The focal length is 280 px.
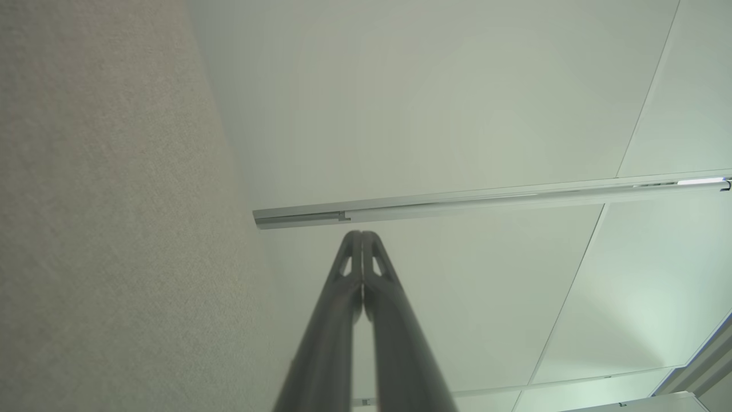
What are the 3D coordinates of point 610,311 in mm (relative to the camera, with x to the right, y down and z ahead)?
(824, 370, 903)

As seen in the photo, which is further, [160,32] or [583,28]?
[583,28]

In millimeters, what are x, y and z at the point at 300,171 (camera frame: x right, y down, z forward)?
(-145, -66, 664)

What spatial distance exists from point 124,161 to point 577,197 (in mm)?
847

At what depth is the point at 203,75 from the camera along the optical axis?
1.088ft

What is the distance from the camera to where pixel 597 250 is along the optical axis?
2.540 feet

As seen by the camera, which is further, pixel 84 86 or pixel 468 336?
pixel 468 336

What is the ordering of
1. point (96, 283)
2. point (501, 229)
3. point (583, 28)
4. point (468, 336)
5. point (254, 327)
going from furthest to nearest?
1. point (468, 336)
2. point (501, 229)
3. point (583, 28)
4. point (254, 327)
5. point (96, 283)

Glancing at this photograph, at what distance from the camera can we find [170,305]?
22.4 centimetres

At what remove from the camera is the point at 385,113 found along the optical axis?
23.27 inches

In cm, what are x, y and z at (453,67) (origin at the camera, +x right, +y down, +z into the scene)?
(17.6, -25.6, 54.0)

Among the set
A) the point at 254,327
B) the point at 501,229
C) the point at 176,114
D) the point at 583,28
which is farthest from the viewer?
the point at 501,229

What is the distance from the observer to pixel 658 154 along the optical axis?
62.9 cm

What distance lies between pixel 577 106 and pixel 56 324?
0.796m

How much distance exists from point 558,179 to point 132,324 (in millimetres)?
796

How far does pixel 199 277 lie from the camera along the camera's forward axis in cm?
26.5

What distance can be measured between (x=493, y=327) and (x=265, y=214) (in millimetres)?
816

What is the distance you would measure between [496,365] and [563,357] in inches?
9.74

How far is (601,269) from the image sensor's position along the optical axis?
809mm

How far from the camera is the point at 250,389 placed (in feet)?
1.129

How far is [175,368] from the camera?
22.0 centimetres

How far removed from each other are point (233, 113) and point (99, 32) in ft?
1.385

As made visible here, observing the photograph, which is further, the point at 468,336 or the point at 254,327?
the point at 468,336
